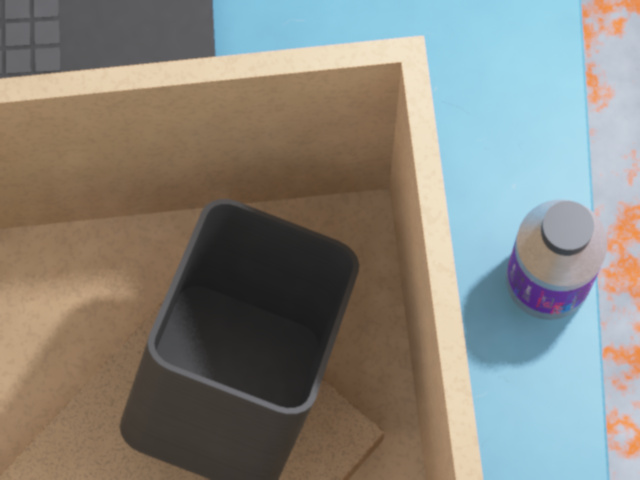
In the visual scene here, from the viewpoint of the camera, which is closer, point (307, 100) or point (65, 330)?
point (307, 100)

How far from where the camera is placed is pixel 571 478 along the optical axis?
4.226 ft

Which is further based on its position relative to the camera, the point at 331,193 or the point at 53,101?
the point at 331,193

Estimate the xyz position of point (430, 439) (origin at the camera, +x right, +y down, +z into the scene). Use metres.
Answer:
(0.064, 0.116, 1.212)

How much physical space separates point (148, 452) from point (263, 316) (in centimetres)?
13.0

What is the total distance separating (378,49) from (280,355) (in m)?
0.228

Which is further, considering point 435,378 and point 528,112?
point 528,112

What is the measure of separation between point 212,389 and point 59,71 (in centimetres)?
30.5

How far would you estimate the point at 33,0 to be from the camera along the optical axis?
1.370 meters

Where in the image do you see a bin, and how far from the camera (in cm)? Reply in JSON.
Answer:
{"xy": [243, 336], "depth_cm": 127.3}

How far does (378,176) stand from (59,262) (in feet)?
0.689

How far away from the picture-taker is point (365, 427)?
4.158ft

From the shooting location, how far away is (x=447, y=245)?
3.617ft

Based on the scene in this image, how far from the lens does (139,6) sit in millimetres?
1368

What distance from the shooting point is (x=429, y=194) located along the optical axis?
1.111 m

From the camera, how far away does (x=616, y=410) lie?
197.3cm

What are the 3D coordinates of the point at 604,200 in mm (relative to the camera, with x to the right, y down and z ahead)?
(278, -39, 2035)

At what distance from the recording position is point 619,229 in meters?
2.026
